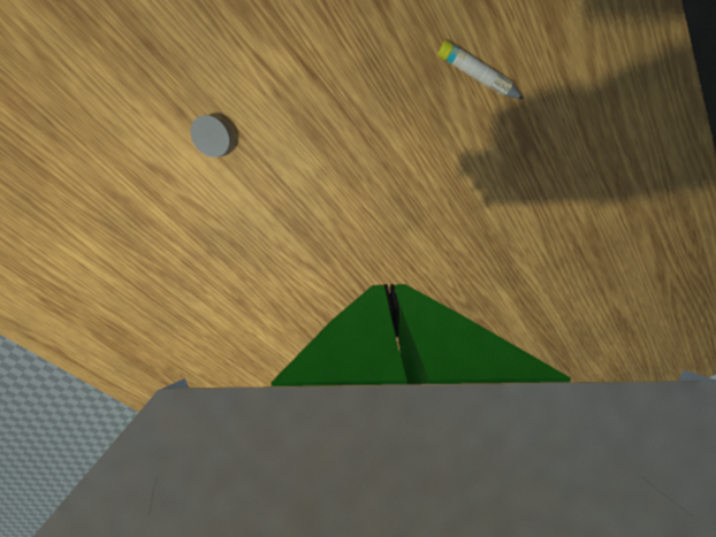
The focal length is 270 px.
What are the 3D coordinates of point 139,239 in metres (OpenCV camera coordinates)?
(-0.256, -0.033, 0.315)

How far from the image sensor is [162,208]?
300mm

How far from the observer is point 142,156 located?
0.278 metres

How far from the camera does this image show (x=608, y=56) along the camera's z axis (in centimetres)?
24.5

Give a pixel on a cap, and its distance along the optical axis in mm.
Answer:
(212, 136), 256 mm

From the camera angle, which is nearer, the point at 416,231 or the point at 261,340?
the point at 416,231

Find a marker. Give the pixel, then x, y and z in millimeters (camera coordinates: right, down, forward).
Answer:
(478, 70), at (107, -175, 239)

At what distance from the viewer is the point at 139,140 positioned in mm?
271

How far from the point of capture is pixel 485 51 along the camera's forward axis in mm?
243

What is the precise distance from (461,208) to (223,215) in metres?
0.268

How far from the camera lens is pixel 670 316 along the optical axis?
36.8cm

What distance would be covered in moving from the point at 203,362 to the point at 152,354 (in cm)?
7.1

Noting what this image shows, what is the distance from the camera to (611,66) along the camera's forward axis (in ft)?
0.814

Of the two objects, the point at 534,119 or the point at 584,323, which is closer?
the point at 534,119

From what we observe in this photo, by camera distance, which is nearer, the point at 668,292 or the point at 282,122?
the point at 282,122

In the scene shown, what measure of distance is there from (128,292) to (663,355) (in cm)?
75.9

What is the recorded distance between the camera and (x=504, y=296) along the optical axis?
1.155 ft

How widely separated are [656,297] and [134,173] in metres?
0.651

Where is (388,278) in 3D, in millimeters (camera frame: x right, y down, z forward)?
(39, 14, 340)
